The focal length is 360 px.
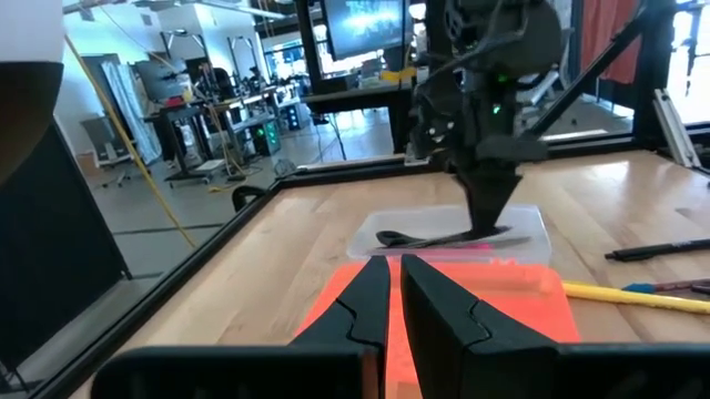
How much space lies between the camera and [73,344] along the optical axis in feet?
6.015

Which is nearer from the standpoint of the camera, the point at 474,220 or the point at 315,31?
the point at 474,220

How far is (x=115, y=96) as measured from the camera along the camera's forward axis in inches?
178.56

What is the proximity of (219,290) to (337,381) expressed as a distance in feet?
1.546

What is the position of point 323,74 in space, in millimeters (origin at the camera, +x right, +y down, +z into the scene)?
(-126, -466, 1303)

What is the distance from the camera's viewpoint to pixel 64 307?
2.022m

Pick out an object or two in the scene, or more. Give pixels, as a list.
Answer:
- box (445, 229)

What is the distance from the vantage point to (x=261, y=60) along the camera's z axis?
478.1 cm

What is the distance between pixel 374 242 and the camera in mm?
483

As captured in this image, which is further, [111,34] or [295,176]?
[111,34]

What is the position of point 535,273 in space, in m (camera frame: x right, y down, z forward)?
(0.164, 0.065, 0.331)

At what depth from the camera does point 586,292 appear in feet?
1.086

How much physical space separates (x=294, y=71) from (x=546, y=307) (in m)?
5.038

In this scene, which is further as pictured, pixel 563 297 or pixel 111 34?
pixel 111 34

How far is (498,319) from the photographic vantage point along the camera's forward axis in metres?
0.065

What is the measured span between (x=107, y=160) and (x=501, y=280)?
567.3cm

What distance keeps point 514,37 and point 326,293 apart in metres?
0.305

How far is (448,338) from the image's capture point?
0.066 metres
